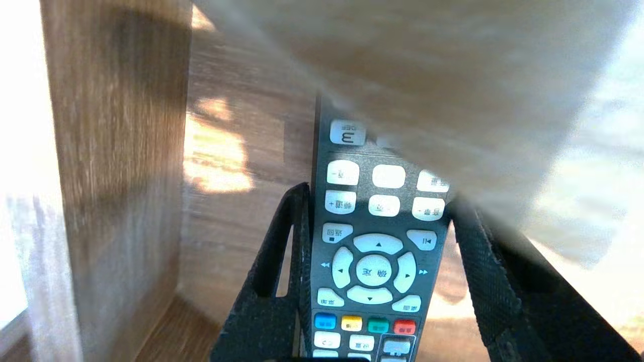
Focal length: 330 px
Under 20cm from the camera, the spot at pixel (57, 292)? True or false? True
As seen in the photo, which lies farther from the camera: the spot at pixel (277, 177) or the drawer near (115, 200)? spot at pixel (277, 177)
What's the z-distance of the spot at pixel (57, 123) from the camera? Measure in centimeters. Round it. 7
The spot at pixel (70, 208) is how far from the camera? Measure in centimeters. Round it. 8
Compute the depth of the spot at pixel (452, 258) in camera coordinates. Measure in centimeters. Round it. 16
